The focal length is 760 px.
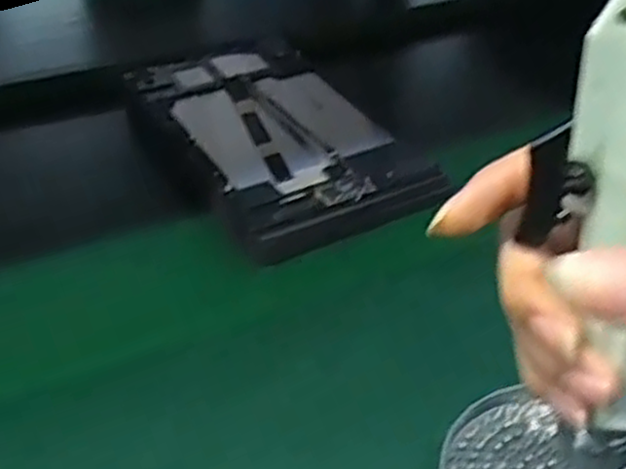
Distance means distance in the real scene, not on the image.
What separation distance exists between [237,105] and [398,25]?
68.2cm

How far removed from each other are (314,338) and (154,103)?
0.804 feet

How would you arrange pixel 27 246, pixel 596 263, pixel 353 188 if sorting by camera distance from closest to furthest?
pixel 596 263 < pixel 353 188 < pixel 27 246

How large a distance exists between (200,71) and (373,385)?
1.065ft

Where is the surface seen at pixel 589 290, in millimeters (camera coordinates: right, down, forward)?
(60, 12, 168)

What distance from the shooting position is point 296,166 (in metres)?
0.532

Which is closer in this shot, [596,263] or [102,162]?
[596,263]

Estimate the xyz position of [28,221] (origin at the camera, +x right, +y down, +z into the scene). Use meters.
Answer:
(-0.391, -0.018, 1.041)

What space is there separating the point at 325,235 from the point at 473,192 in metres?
0.255

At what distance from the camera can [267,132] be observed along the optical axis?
0.564 metres

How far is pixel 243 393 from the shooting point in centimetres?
43.6

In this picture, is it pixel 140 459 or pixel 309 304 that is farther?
pixel 309 304

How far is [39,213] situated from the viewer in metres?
1.048

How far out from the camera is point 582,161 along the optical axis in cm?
20.1

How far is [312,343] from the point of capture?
0.448 metres

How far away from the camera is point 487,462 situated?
0.350 metres

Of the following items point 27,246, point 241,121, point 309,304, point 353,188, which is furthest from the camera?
point 27,246

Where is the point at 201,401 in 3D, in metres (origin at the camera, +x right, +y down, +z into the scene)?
(-0.063, 0.094, 0.430)

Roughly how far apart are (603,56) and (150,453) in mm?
321

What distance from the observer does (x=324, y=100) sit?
60.0cm

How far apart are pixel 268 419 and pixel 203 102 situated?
0.270 m

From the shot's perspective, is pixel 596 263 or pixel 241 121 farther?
pixel 241 121

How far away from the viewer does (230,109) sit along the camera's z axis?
586 millimetres
